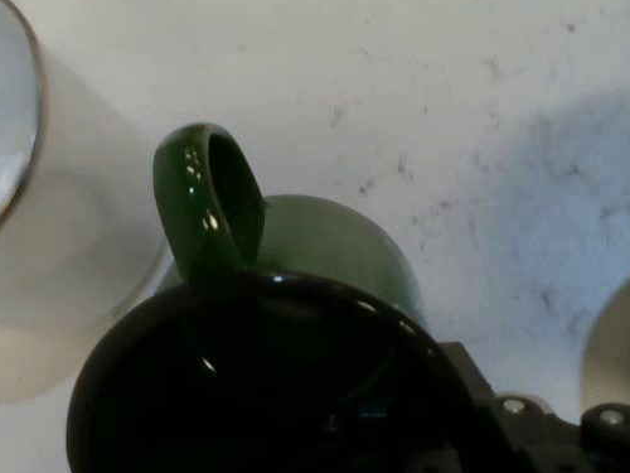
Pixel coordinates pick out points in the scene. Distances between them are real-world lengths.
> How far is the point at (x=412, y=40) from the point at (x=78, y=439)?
~21.0 cm
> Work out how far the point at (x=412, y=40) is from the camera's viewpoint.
~30.5 cm
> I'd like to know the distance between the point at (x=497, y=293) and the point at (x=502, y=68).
~8.6 cm
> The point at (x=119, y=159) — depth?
~27.6 cm
